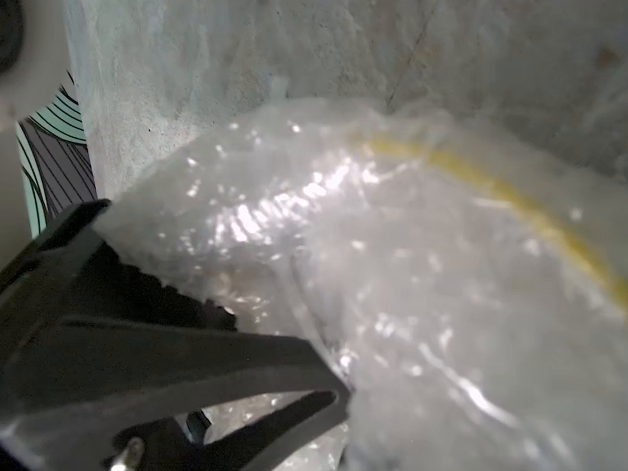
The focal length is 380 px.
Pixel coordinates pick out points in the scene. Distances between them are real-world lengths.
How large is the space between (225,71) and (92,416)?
7.04 inches

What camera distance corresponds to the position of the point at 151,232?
0.345 feet

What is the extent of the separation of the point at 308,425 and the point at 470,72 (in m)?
0.105

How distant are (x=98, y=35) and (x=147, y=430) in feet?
1.298

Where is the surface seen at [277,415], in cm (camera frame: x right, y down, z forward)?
(-1.0, 4.9, 10.9)

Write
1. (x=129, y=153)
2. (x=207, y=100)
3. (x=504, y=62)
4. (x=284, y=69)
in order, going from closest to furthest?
(x=504, y=62) → (x=284, y=69) → (x=207, y=100) → (x=129, y=153)

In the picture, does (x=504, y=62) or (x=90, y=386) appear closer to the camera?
(x=90, y=386)

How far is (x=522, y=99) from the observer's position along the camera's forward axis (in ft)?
0.314

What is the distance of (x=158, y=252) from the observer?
0.350ft

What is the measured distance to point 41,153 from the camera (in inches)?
22.02

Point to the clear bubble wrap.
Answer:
(457,325)

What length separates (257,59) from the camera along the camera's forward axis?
0.188 m

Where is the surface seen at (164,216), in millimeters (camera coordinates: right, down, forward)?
(-38, -4, 104)

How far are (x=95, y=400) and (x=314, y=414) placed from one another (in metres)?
0.052

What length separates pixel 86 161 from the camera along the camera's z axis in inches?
22.97

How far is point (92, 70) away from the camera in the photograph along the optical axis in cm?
43.5

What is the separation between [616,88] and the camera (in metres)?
0.080

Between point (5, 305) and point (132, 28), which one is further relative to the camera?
point (132, 28)
